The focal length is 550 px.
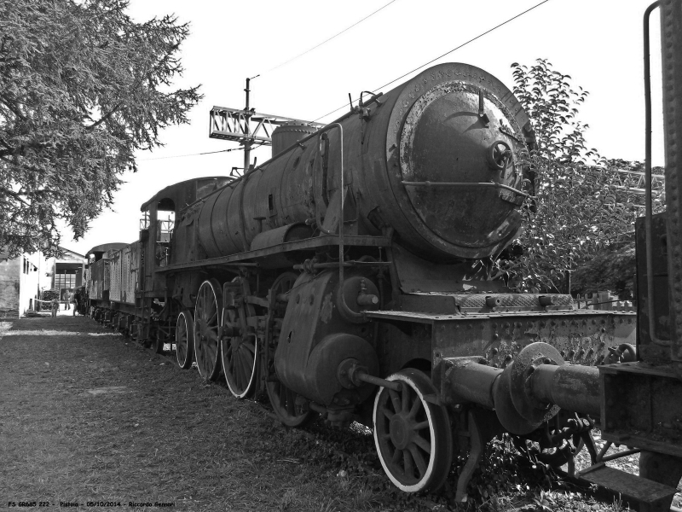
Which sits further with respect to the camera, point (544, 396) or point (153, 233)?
point (153, 233)

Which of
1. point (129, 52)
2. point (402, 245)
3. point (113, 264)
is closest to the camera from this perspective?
point (402, 245)

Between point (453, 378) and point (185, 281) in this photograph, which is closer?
point (453, 378)

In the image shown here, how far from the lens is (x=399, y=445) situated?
3965 mm

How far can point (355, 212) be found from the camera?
5.05 metres

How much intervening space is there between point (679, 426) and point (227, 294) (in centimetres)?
605

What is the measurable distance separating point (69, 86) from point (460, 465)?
1198 centimetres

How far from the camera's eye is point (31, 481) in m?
4.29

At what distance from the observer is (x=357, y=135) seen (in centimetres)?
506

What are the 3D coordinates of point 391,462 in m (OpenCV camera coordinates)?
(0.38, 1.54, 4.08)

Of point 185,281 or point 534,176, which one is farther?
point 185,281

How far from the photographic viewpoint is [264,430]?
18.9ft

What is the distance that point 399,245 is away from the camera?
489cm

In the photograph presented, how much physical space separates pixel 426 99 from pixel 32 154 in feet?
33.6

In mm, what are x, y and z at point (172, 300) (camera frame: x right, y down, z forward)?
(-3578, 951, 11656)

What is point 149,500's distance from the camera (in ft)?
13.0

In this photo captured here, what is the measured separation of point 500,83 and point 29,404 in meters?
6.76

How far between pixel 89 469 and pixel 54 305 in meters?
27.9

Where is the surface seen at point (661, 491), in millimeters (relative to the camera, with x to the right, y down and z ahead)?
(1345, 987, 2305)

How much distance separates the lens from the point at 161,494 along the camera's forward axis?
162 inches

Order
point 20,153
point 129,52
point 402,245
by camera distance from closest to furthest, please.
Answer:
point 402,245 < point 20,153 < point 129,52

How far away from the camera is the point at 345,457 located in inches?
185

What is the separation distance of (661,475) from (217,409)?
5246 millimetres
